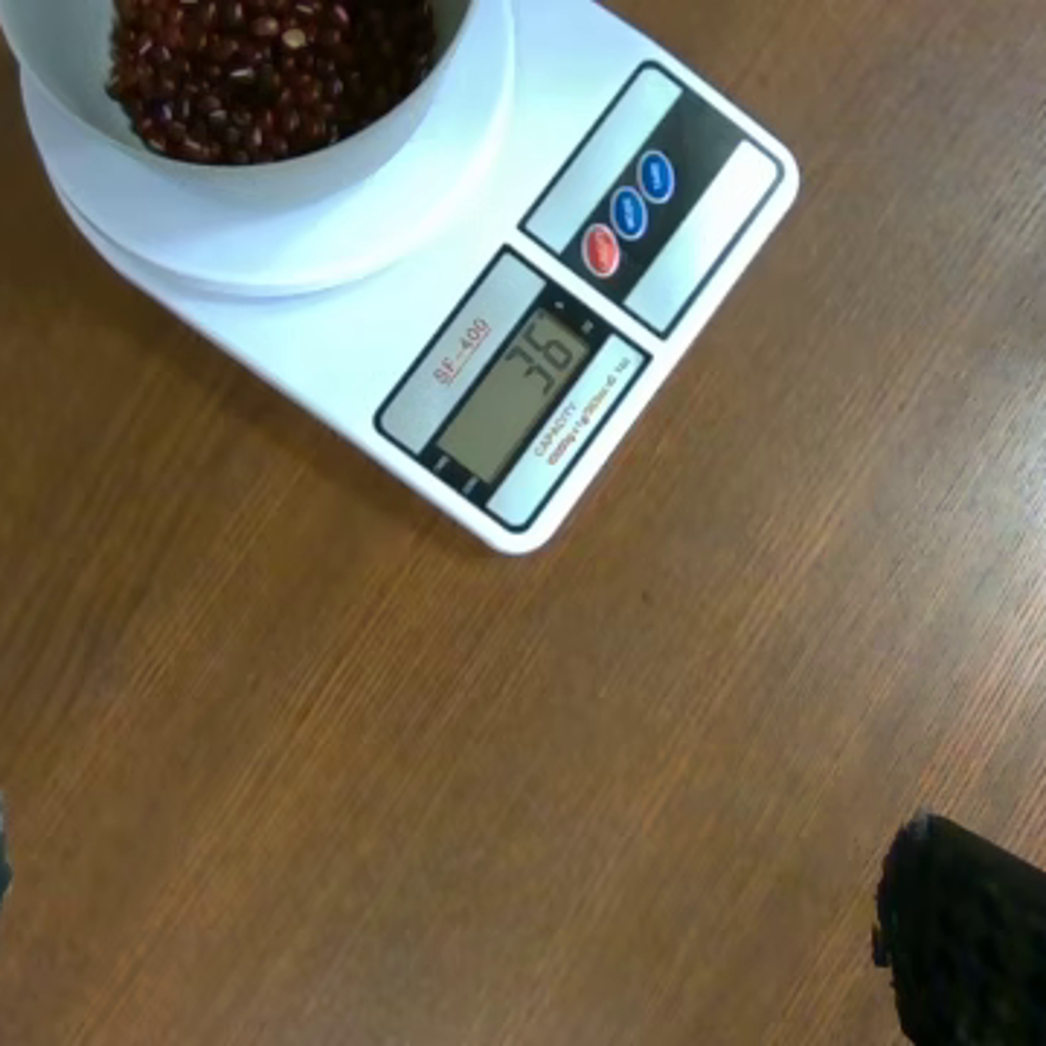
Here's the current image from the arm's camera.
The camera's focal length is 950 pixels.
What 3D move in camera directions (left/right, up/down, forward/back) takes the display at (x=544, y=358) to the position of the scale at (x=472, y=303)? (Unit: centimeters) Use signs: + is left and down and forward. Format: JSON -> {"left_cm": 2.2, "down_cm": -1.6, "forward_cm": -0.1}
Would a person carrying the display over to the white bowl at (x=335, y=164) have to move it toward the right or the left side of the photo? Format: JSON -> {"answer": "left"}
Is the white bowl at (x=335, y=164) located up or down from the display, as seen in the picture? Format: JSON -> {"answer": "up"}
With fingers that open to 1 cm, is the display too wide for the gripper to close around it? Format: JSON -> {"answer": true}
